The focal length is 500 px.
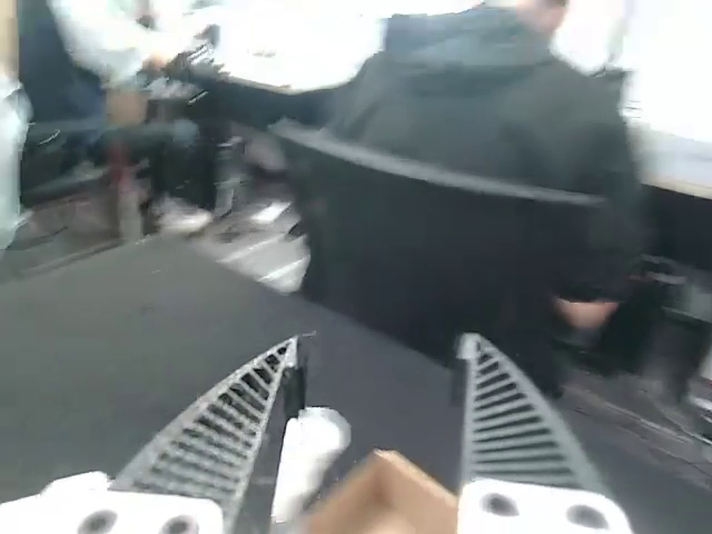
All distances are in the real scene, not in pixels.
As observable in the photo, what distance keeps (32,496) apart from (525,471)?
1.369 feet

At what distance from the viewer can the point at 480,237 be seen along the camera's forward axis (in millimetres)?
588

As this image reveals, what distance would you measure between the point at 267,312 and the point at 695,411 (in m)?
1.348

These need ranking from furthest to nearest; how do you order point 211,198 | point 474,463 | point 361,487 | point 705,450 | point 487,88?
point 211,198
point 705,450
point 487,88
point 361,487
point 474,463

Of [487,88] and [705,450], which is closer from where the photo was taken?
[487,88]

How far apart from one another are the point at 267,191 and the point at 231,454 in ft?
8.123

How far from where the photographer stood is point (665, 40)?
159.5cm

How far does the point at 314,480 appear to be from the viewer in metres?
0.399

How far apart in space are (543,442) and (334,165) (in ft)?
1.842

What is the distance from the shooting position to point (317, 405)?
1.531ft

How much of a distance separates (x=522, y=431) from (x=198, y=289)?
1.809ft

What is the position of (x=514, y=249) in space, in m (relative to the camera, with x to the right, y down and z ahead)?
(0.193, -0.012, 0.592)

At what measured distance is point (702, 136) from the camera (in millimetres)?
1600

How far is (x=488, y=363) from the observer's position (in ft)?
0.357

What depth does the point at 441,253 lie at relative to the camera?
614mm

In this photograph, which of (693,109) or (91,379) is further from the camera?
(693,109)

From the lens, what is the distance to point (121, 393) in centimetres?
46.1

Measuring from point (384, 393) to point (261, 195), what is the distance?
213.7cm

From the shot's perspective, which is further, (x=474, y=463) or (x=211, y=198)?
(x=211, y=198)

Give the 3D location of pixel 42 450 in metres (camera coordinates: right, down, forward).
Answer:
(-0.247, 0.153, 0.407)

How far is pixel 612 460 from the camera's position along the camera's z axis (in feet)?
1.454

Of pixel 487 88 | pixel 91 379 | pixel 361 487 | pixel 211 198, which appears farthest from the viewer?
pixel 211 198

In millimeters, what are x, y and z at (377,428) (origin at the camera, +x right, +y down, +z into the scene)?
(25, 150, 450)
